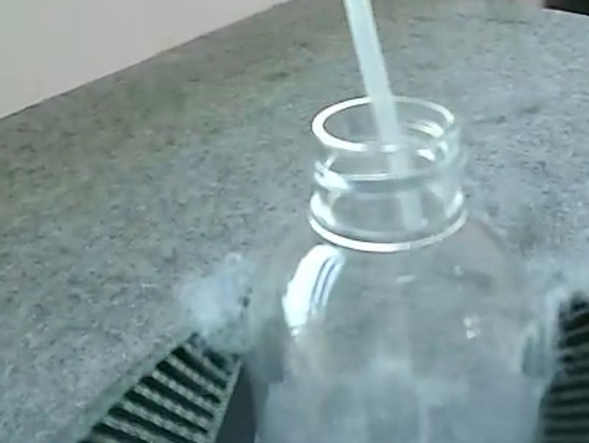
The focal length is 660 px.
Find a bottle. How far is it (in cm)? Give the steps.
Location: (400, 360)
Opposite edges: (251, 322), (544, 322)
Size in pixels = 544 - 251 = 293 px
True size ≈ 4.8 cm
Distance from the camera = focal length · true size / size in pixels = 660 · 4.8 / 293 = 10.8 cm
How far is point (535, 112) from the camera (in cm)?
45.2
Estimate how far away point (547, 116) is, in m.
0.445
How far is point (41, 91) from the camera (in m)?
0.510
